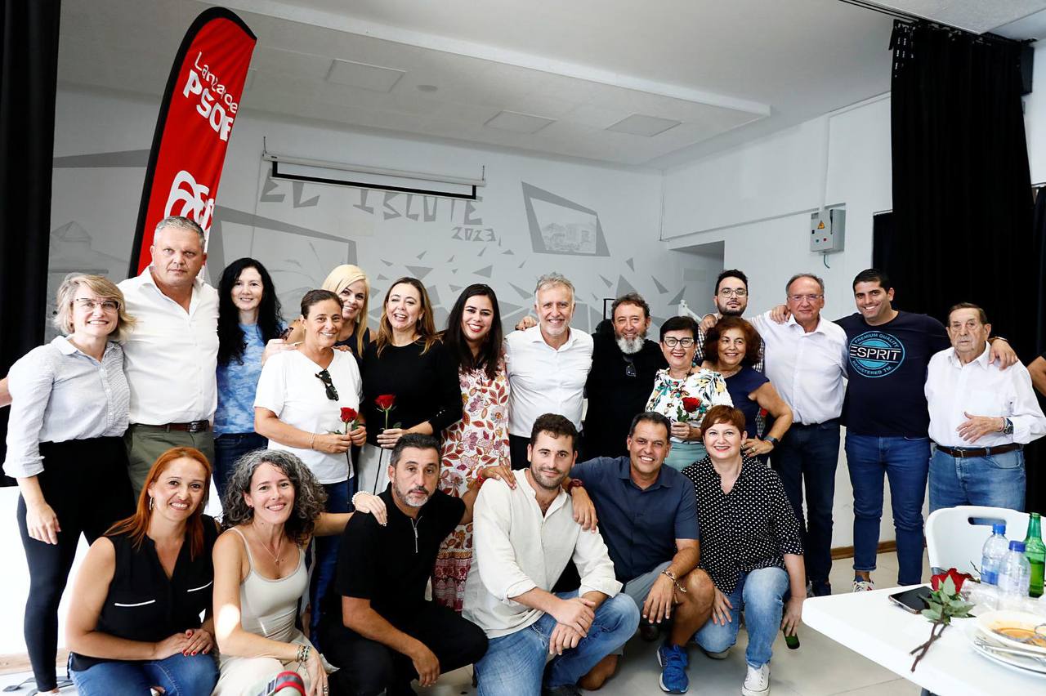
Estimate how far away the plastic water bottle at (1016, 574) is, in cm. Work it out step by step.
Opposite edges: (1016, 540), (1012, 608)
Actual span ≈ 18.0 cm
Span in pixels = sqrt((1016 - 1012)^2 + (608 - 540)^2) = 68 px
Focal length ≈ 690 px
Distance from the camera = focal length * actual span / span in pixels = 690 * 18.0 / 68 = 182.6 cm
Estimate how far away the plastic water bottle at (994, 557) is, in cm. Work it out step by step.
Opposite edges: (1002, 522), (983, 584)
Actual span ≈ 17.7 cm
Span in pixels = sqrt((1002 - 983)^2 + (584 - 522)^2) = 65 px
Distance from the camera = focal length * actual span / span in pixels = 690 * 17.7 / 65 = 187.9 cm
